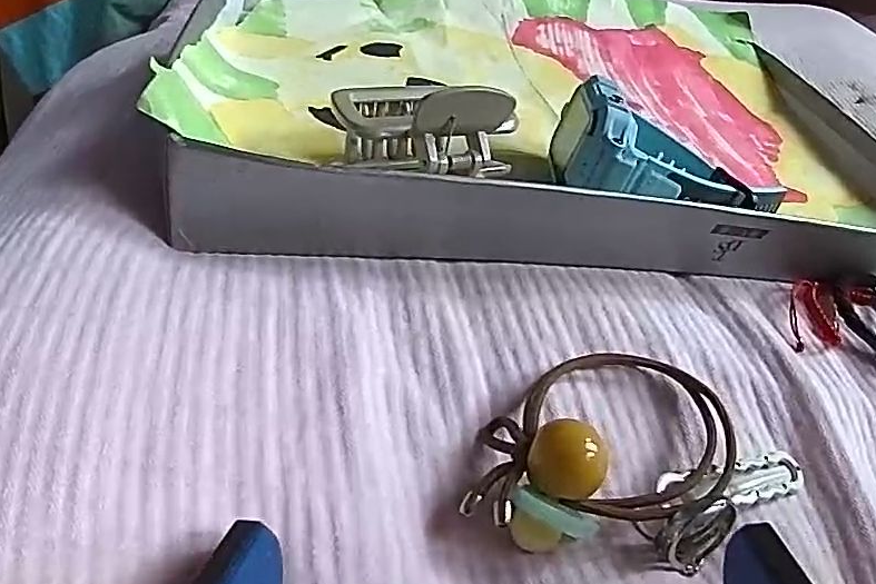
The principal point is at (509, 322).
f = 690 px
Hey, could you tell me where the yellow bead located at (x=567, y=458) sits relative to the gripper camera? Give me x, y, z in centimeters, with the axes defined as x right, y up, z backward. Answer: [1.3, -2.2, -14.2]
